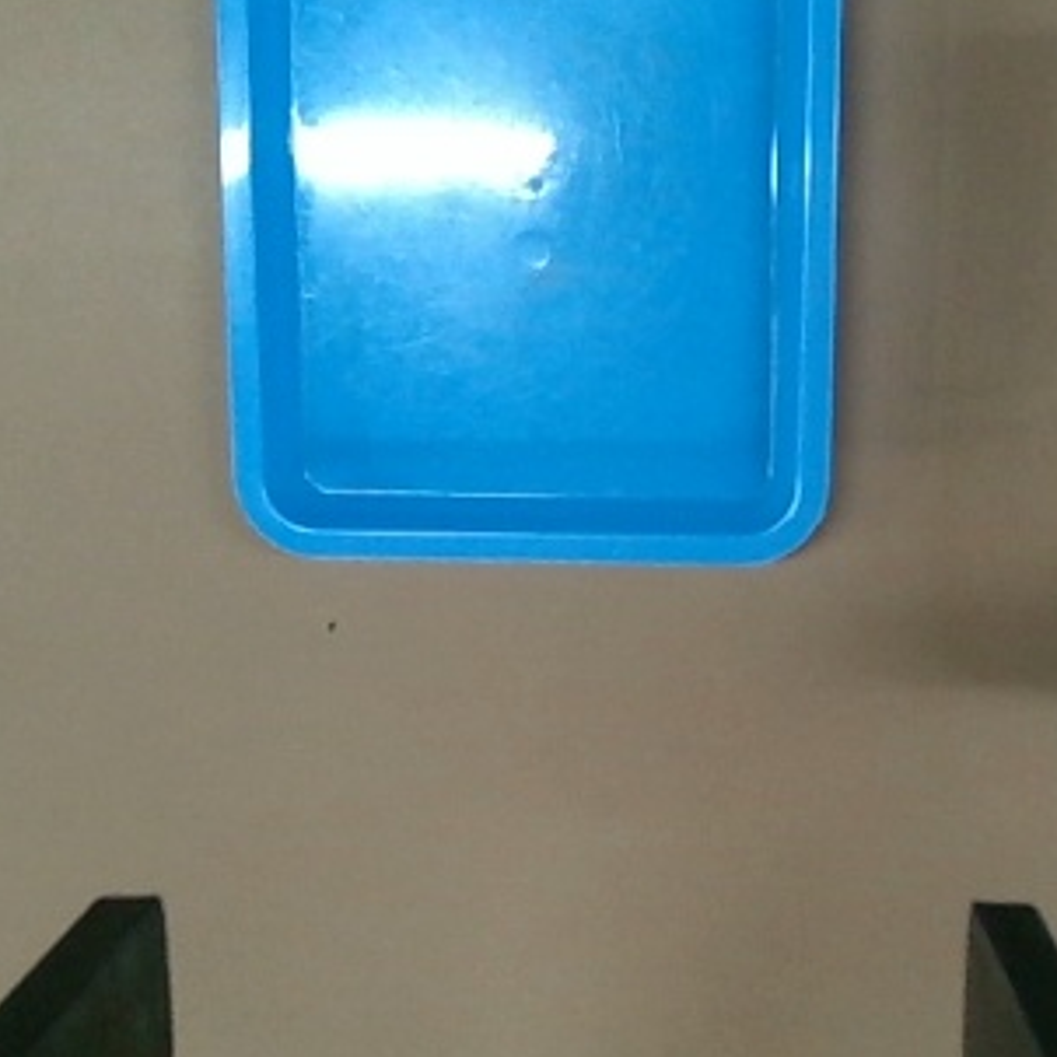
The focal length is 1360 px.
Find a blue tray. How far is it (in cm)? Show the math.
Pixel: (537, 1)
Opposite edges: (225, 166), (834, 166)
Size in the image = 834 - 225 = 609 px
Physical size ≈ 26.4 cm
Distance = focal length * physical size / size in the image = 1360 * 26.4 / 609 = 59.0 cm
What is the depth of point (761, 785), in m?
0.647
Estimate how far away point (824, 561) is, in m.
0.629
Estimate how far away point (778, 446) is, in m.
0.609
